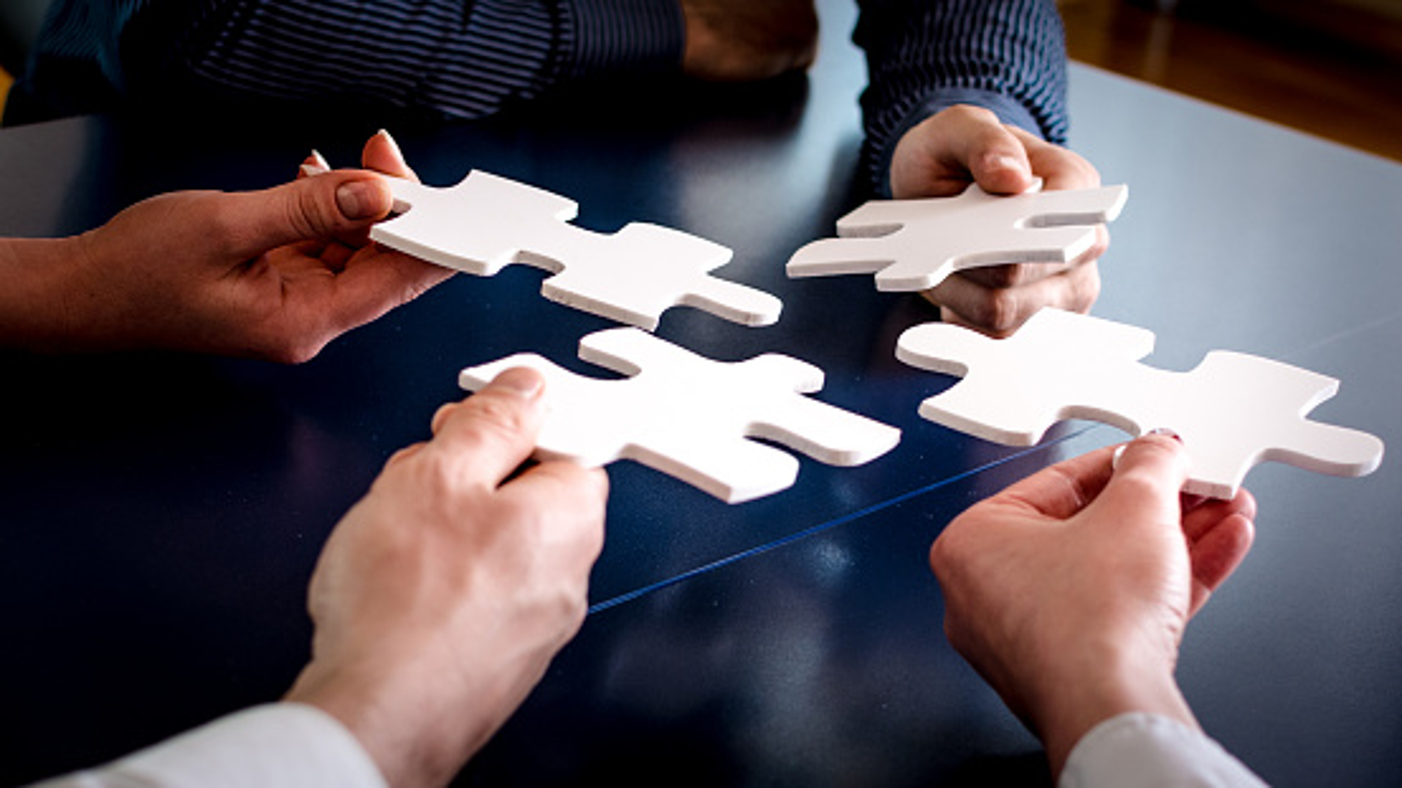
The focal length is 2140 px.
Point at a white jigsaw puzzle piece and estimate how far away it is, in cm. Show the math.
Pixel: (1134, 396)
Edge pixels: (901, 350), (1382, 447)
Size in the image = √((1382 − 901)² + (447 − 350)²) = 491 px
Physical size ≈ 19.0 cm
Distance = focal length × physical size / size in the image = 2140 × 19.0 / 491 = 82.8 cm
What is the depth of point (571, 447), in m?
0.745
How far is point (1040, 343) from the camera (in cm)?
85.6
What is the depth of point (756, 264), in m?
1.029
